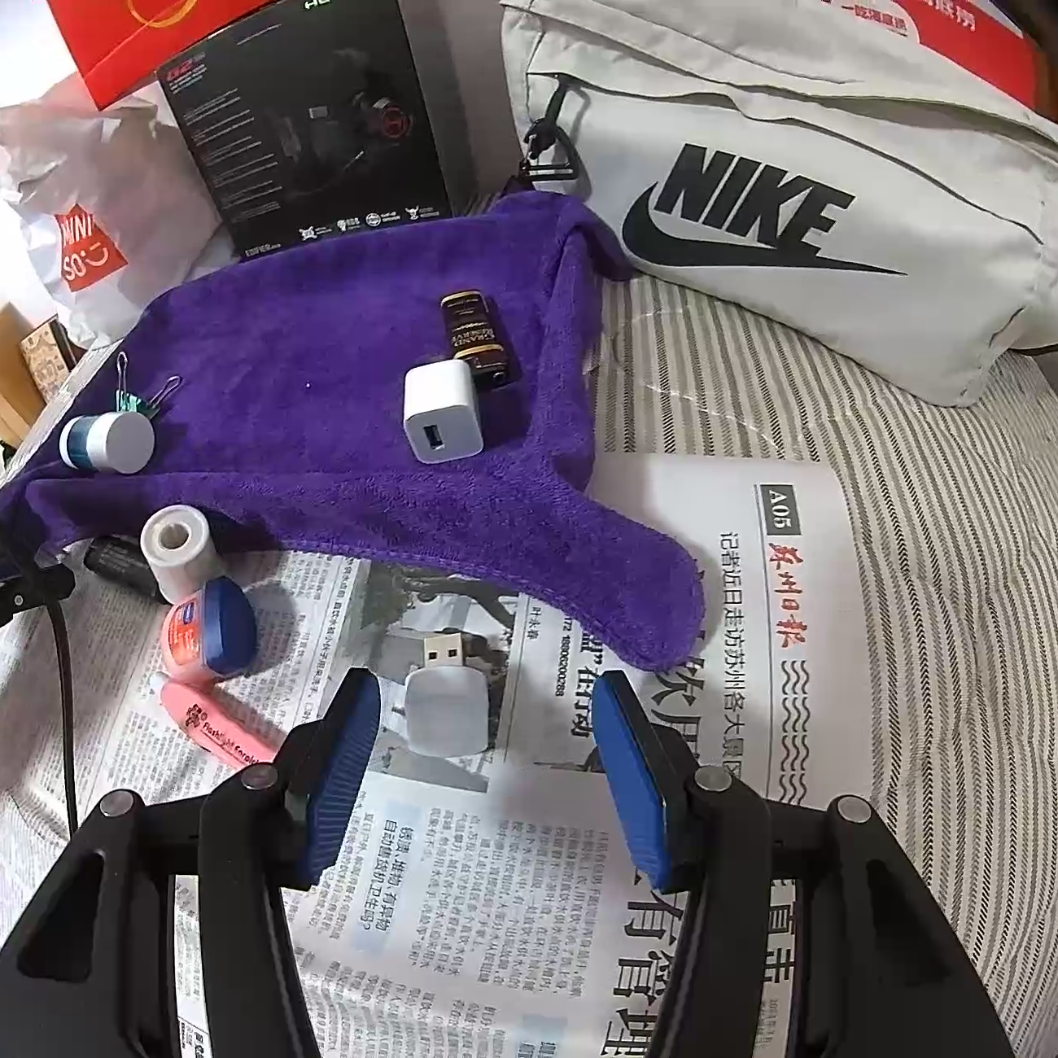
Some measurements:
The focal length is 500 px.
If someone named the wrong side of the tape roll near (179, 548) for the white USB plug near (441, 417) from the camera's view, which side would a correction say: right or left?
=> right
Pushed sideways the short way to the frame's border, which border does the tape roll hit, right or left?
=> left
